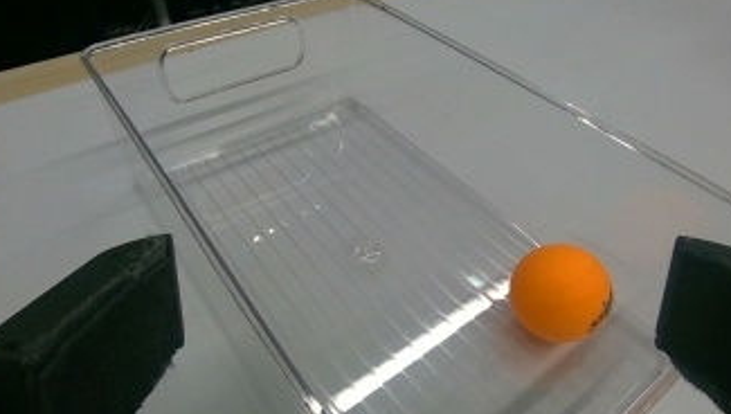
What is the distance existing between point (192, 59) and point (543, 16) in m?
0.33

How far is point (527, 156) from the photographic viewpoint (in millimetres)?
316

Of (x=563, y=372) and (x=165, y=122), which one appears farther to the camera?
(x=165, y=122)

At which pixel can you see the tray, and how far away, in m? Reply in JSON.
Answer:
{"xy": [237, 57], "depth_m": 0.403}

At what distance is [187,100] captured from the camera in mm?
355

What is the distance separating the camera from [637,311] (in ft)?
0.75

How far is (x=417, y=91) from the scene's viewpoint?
0.37 metres

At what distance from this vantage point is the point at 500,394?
197mm

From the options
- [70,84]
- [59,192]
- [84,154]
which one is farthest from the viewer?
[70,84]

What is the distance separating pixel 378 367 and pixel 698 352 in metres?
0.14

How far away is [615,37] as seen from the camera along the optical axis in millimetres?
450

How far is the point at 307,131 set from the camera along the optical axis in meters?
0.33

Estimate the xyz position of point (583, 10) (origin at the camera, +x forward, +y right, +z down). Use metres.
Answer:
(0.490, 0.220, -0.198)

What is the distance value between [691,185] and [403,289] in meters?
0.20

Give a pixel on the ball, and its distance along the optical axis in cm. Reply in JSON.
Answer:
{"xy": [563, 291], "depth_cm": 18.6}

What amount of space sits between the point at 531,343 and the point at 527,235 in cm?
6.8

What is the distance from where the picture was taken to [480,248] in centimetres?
25.5

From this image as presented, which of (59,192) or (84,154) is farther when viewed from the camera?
(84,154)

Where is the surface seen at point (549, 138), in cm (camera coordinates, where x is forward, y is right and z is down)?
(33.2, 12.6, -4.7)
